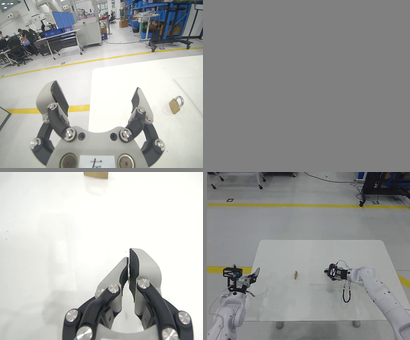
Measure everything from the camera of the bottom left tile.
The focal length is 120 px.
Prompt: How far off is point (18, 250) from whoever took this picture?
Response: It's 17.9 centimetres away.

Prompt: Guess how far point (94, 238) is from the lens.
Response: Point (94, 238) sits about 18.3 centimetres away.

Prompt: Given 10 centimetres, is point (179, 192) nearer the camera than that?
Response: No

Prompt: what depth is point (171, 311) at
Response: It's about 6.6 centimetres away.

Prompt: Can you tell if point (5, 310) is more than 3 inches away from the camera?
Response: Yes

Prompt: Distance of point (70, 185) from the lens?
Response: 21.3 centimetres.

